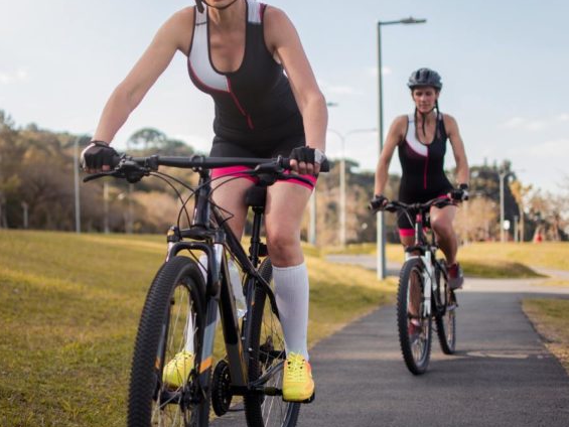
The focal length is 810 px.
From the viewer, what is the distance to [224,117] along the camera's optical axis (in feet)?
13.9

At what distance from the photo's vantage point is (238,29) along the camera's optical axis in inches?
153

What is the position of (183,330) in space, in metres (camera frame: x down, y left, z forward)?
(0.45, 0.38, 3.06)

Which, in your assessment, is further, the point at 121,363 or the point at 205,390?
the point at 121,363

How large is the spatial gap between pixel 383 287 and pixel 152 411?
14838mm

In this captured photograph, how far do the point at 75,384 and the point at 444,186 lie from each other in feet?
11.8

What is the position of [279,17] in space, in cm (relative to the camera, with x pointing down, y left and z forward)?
(-95, 3, 389)

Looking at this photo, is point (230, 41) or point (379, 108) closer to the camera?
point (230, 41)

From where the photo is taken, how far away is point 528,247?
80.7ft

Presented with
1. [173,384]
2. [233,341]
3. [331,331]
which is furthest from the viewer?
[331,331]

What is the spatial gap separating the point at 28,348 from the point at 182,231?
3590 mm

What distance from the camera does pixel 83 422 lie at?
15.1 feet

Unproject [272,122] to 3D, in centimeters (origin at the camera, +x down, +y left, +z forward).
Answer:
(-47, 6, 416)

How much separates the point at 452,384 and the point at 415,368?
1.26 feet

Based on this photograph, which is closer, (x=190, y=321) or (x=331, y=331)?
(x=190, y=321)

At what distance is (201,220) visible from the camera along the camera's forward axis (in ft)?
10.8

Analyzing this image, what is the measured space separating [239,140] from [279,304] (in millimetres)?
884

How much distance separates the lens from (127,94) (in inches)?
144

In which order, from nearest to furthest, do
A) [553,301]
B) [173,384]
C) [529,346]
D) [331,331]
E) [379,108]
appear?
[173,384] < [529,346] < [331,331] < [553,301] < [379,108]

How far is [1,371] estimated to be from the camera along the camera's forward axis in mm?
5302

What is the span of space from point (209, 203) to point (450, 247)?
441 cm

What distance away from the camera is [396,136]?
720cm

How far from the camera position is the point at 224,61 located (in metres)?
3.91
